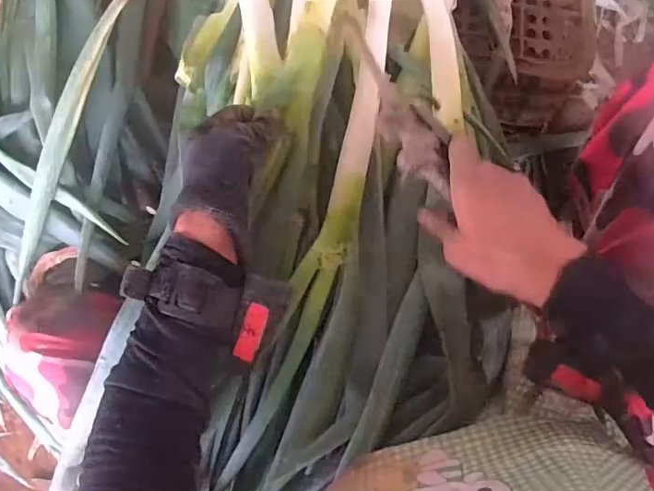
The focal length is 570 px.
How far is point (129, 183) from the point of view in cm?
60.7

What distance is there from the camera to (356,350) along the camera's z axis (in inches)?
17.34

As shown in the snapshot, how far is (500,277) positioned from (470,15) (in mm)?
379

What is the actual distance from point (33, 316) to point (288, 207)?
0.266 m

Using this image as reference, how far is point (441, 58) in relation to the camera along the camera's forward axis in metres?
0.499

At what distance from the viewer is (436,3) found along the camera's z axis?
504 mm

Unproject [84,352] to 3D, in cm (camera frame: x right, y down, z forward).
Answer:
(-22.4, 10.1, 48.6)

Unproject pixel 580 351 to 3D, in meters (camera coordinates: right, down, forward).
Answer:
(0.177, 0.078, 0.368)

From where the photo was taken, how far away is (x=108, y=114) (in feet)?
1.744

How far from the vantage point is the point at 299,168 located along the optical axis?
1.557ft

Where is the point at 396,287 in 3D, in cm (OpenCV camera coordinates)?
(5.7, 3.5, 47.0)

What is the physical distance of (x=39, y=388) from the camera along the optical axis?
0.468m

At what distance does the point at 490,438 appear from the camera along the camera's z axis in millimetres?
352

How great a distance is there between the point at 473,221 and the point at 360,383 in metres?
0.155

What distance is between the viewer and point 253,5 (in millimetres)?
516
